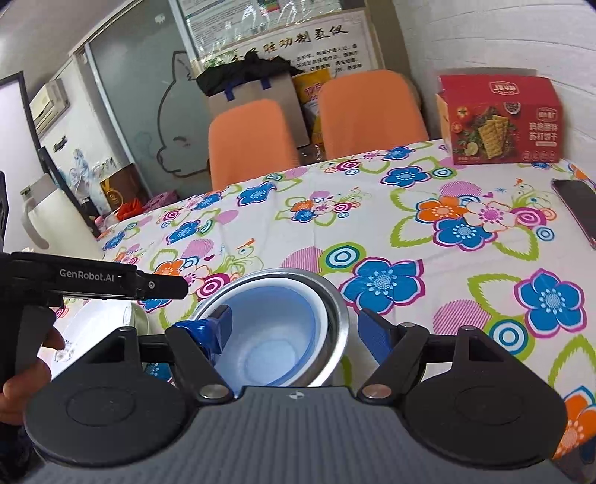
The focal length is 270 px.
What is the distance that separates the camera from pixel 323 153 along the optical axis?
1.229 m

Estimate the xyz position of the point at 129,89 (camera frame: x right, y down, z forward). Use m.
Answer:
(-1.086, -0.986, 1.349)

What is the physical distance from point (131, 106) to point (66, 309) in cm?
155.4

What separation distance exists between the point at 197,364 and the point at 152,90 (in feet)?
6.025

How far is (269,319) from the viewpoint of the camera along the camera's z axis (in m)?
0.219

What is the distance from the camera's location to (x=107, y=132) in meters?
1.527

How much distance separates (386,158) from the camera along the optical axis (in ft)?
1.695

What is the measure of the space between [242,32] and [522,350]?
1599 millimetres

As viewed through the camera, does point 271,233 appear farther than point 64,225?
No

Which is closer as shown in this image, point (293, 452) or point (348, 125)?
point (293, 452)

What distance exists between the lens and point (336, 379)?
20.0 centimetres

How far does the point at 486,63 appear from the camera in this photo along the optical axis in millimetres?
478

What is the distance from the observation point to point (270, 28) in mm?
1104

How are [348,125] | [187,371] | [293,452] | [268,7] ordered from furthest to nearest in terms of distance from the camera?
[268,7]
[348,125]
[187,371]
[293,452]

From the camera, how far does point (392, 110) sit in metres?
0.873

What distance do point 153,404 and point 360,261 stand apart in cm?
27.8

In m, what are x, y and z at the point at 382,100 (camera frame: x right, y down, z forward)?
(0.302, -0.509, 0.872)

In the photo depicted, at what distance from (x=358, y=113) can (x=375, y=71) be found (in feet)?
0.611

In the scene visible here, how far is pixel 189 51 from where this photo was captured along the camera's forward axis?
1189mm

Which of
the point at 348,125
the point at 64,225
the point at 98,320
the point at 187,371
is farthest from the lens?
the point at 348,125

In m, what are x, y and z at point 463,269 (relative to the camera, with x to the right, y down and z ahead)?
(0.167, 0.027, 0.245)

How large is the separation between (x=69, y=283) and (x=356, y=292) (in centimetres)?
24.3
